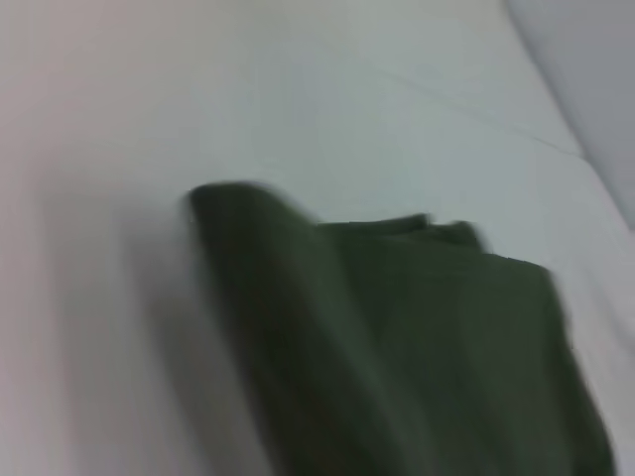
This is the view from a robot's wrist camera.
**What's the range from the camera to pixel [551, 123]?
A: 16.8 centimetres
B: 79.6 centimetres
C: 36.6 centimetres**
B

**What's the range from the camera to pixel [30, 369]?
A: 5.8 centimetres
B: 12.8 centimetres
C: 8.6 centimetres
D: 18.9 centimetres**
D

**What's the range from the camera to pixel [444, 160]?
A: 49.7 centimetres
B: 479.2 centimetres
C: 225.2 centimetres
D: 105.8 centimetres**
A

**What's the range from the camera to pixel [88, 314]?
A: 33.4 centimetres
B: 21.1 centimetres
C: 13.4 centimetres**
B

